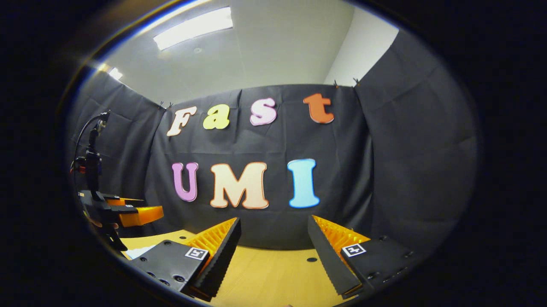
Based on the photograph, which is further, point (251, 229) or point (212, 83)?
point (212, 83)

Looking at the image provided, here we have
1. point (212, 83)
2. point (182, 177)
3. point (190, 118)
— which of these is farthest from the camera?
point (212, 83)

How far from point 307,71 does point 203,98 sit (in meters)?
1.799

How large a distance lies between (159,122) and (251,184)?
1.242m

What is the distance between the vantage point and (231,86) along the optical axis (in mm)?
2224

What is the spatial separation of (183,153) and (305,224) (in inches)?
39.22

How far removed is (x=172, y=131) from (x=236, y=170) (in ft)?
2.517

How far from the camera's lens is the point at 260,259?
0.541 m

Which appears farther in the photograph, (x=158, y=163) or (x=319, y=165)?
(x=158, y=163)

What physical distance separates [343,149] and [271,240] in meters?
0.761

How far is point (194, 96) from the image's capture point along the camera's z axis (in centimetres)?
238.7

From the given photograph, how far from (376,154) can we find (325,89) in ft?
2.236

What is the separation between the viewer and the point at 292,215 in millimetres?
696

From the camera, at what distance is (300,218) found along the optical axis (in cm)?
68.5

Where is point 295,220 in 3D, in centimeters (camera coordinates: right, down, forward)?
(12.7, 40.3, 68.7)

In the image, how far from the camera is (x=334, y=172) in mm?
726

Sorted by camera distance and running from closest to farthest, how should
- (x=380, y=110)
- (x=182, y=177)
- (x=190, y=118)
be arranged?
1. (x=380, y=110)
2. (x=182, y=177)
3. (x=190, y=118)

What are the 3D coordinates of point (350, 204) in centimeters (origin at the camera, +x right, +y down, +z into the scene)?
(45.9, 31.8, 67.2)

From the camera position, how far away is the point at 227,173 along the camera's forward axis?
79.5cm

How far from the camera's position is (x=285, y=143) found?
82.9 centimetres

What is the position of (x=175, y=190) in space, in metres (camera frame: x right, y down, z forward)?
(-0.711, 0.278, 0.781)

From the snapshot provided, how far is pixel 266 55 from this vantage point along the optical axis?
151.0cm

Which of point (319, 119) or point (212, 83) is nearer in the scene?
point (319, 119)
